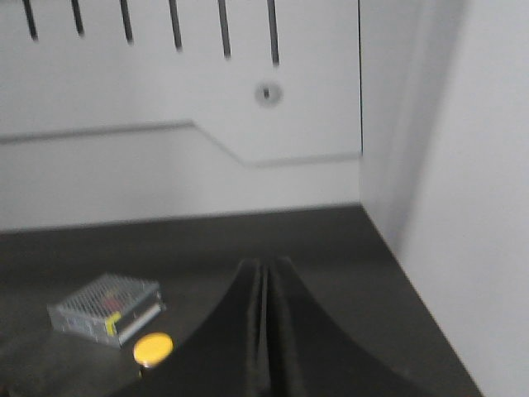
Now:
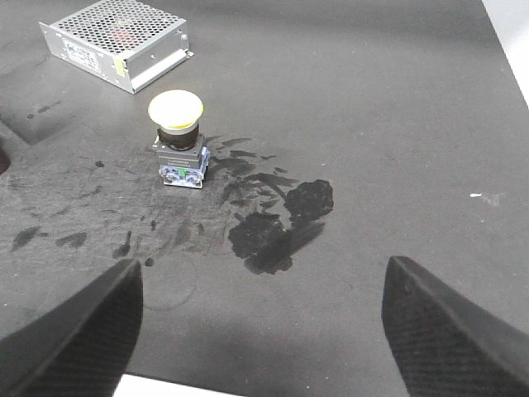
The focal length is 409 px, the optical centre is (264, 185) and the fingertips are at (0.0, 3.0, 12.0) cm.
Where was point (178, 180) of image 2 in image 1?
out of view
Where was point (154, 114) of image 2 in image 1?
[138, 358]
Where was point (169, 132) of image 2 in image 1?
[148, 369]
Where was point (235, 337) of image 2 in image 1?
out of view
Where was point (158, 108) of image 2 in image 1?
[141, 352]
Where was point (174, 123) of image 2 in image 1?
[152, 360]
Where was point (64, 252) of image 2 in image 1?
out of view
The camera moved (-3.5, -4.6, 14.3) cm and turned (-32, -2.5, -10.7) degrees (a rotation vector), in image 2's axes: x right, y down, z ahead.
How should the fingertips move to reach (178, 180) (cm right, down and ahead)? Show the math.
Match in image 1: out of view, so can't triangulate
Depth ≈ 34.1 cm
Right of the camera = (x − centre x) × depth ÷ focal length = (178 − 264) × 34.1 ÷ 409 = -7.2 cm
Down from the camera = (y − centre y) × depth ÷ focal length = (180 − 185) × 34.1 ÷ 409 = -0.4 cm
From the fingertips = (right, down, depth) − fingertips = (-7.2, -0.4, 34.1) − (0.0, 3.0, 12.0) = (-7.2, -3.4, 22.1) cm
Between the fingers? no
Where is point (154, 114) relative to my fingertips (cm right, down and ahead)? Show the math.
Match in image 1: (138, 358)
Lens distortion: small, but the parallax is too slight for a reliable depth
Depth ≈ 29.3 cm
Right of the camera = (x − centre x) × depth ÷ focal length = (154 − 264) × 29.3 ÷ 409 = -7.9 cm
Down from the camera = (y − centre y) × depth ÷ focal length = (114 − 185) × 29.3 ÷ 409 = -5.1 cm
From the fingertips = (right, down, depth) − fingertips = (-7.9, -5.1, 29.3) − (0.0, 3.0, 12.0) = (-7.9, -8.1, 17.3) cm
Between the fingers? no
